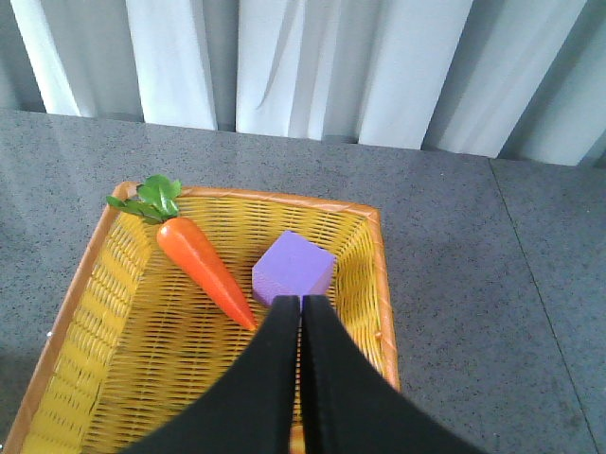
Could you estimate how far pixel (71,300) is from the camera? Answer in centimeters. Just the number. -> 40.1
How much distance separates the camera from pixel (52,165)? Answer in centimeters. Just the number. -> 59.3
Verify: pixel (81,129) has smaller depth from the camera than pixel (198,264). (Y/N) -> N.
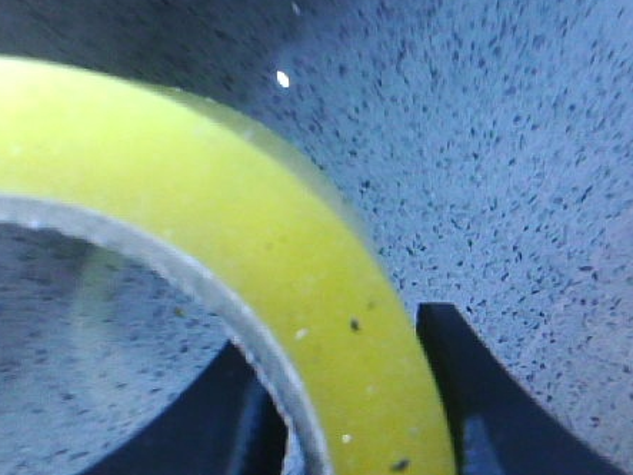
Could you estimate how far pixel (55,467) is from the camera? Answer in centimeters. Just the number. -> 23.1
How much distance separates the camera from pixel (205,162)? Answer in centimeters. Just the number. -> 7.5
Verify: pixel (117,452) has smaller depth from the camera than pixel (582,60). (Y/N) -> Y.
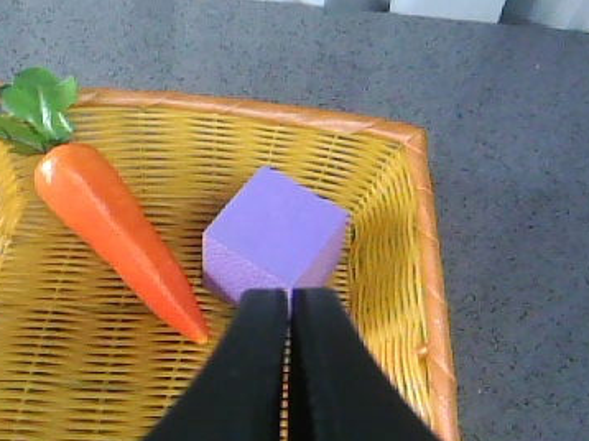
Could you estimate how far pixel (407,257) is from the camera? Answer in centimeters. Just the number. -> 47.4
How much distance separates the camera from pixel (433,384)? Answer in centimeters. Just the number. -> 41.7
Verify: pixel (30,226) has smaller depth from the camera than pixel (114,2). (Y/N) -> Y.
